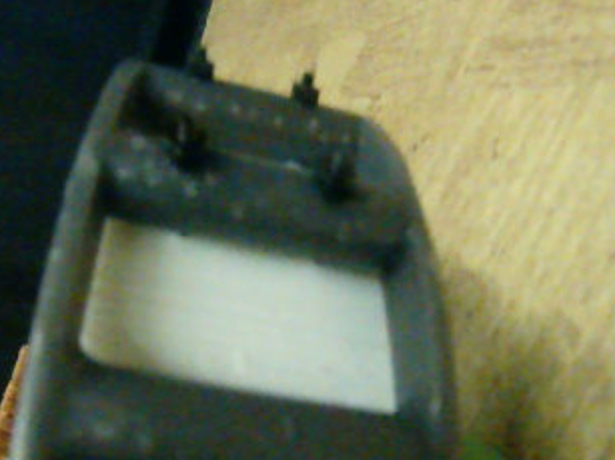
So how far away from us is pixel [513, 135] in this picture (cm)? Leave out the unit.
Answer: 11.3
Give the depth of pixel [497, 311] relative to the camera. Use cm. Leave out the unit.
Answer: 10.1
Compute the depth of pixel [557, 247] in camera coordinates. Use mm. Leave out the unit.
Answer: 95
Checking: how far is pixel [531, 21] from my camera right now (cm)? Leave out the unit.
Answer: 12.0
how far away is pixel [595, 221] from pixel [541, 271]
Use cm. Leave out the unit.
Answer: 1.0
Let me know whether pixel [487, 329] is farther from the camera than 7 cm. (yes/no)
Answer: Yes
